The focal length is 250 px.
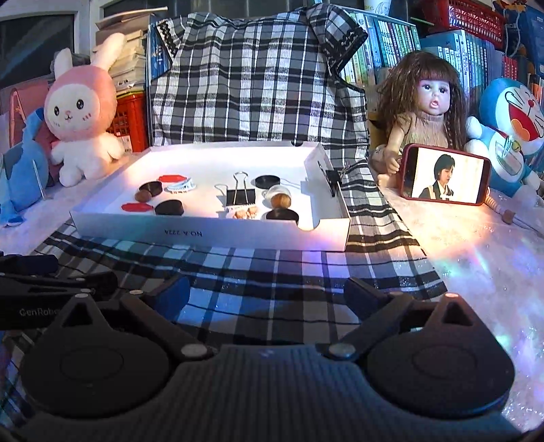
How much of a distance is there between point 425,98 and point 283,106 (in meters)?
0.239

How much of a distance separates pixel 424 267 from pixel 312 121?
12.18 inches

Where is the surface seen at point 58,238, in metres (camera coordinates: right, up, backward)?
(-0.263, -0.027, -0.234)

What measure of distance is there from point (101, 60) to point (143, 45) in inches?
4.49

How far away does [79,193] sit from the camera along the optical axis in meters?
0.348

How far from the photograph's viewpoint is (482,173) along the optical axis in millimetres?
286

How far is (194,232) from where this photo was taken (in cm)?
22.4

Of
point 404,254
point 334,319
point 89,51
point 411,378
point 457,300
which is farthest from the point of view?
point 89,51

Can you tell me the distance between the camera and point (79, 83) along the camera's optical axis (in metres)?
0.308

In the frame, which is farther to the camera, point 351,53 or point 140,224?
point 351,53

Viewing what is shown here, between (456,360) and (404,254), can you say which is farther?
(404,254)

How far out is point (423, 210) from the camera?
29.3 cm

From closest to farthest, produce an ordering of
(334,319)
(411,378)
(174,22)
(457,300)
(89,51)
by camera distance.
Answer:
(411,378) < (457,300) < (334,319) < (174,22) < (89,51)

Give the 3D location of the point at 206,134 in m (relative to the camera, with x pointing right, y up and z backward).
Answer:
(-0.108, 0.143, -0.417)

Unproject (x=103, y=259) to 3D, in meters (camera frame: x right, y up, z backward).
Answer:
(-0.164, -0.043, -0.211)

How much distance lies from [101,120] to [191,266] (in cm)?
37.0

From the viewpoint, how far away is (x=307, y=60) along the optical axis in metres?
0.378

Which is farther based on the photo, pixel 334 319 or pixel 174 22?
pixel 174 22

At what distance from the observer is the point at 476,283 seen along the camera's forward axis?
17.6cm

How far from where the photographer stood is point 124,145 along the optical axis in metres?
0.490

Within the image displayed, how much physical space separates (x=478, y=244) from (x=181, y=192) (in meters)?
0.385

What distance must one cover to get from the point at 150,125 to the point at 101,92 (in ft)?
0.510

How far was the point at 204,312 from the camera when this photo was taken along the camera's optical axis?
167 millimetres
